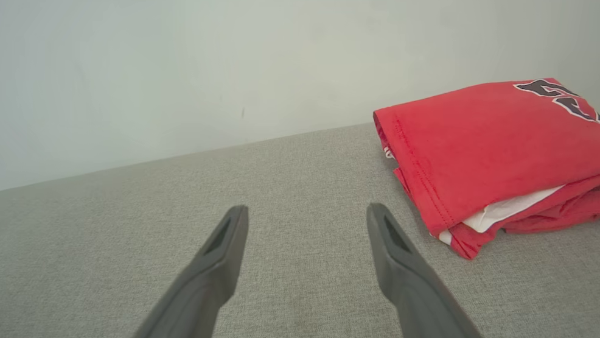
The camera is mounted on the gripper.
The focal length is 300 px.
1. Depth comparison between the garment at (501,151) and the point at (101,261): which is farther?
I think the point at (101,261).
2. Which of these is closer to the viewer: the point at (586,228) or the point at (596,282)?
The point at (596,282) is closest.
3. In three-dimensional space, how far apart are the point at (296,122) and the garment at (501,151)? Round it.
Somewhere around 42 cm.
4. Which object lies further away from the lens, the point at (367,103) or the point at (321,316)?
The point at (367,103) is the farther one.
5. Length of the straight line joining the point at (367,103) and the point at (596,282)? Round it.
The distance is about 45 cm.
6. If I drew a straight line from the point at (101,261) to the point at (321,316), how long would it be? Round it.
Estimated: 21 cm.
7. 30 cm — is the point at (296,122) closer than that to the camera?
no
